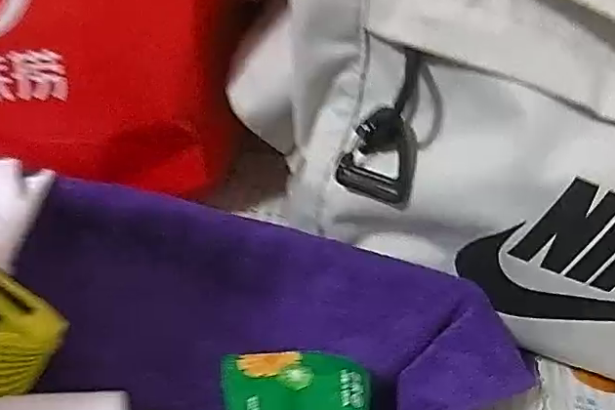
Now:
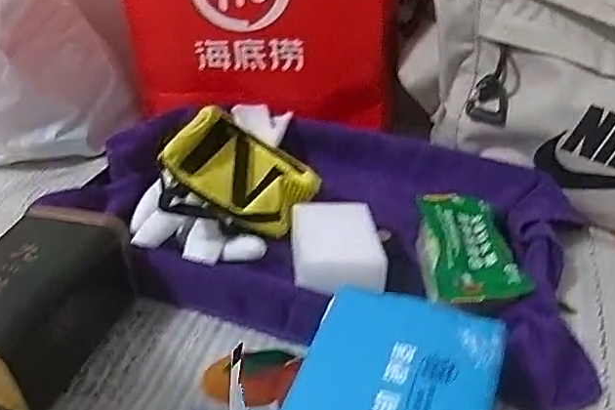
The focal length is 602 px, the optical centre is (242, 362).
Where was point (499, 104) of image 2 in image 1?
[399, 164]
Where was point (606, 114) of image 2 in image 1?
[602, 196]
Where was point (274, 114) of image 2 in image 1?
[28, 173]
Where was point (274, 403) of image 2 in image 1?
out of view
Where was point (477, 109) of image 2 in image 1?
[358, 171]
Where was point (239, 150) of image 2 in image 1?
out of view
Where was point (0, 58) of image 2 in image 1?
out of view
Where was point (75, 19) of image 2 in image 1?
out of view
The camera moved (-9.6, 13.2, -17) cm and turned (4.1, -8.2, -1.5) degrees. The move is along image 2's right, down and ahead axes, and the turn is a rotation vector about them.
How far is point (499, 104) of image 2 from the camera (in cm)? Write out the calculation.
Same point in image 1: (399, 164)
Lens distortion: too large to triangulate
Depth by eye: about 39.1 cm
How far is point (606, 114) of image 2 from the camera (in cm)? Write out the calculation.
Same point in image 1: (602, 196)
Lens distortion: too large to triangulate
Depth by eye: about 34.8 cm
